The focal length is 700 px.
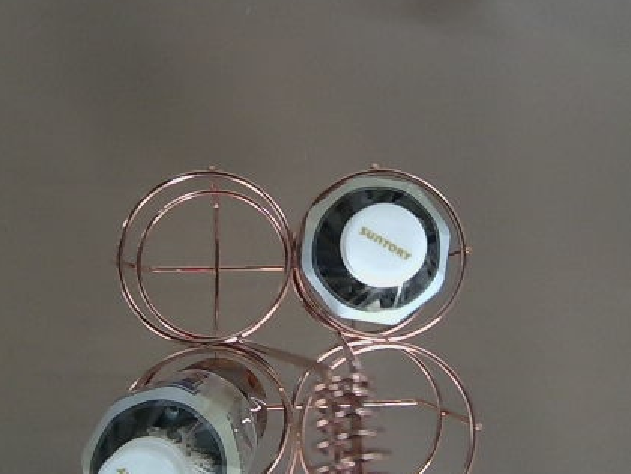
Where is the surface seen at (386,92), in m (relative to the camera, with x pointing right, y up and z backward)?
(0.062, 0.126, -0.604)

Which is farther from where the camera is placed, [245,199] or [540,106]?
[540,106]

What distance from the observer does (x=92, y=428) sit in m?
0.523

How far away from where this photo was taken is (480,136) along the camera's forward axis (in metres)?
0.620

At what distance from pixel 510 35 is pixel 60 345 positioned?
46.8 centimetres

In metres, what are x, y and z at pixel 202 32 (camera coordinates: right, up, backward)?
(-0.094, 0.170, -0.571)

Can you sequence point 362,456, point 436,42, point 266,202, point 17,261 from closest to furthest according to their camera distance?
point 362,456 → point 17,261 → point 266,202 → point 436,42

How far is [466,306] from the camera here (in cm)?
60.2

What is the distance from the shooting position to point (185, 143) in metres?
0.559

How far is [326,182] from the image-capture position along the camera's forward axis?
0.584 m

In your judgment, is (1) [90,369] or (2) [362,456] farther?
(1) [90,369]

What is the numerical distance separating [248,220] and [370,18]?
210 mm

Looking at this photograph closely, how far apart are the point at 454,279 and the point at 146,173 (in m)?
0.271

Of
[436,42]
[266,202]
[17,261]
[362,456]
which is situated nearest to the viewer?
[362,456]

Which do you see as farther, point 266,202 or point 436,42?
point 436,42

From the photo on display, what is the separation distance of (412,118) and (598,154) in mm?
182

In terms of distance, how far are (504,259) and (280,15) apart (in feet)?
0.937

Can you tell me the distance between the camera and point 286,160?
0.577m

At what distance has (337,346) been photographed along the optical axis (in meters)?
0.567

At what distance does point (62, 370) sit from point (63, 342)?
0.021 m

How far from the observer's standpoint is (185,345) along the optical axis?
543 mm

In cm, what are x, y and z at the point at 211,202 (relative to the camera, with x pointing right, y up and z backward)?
(-8.4, 2.8, -56.1)

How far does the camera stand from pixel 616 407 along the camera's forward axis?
0.623m
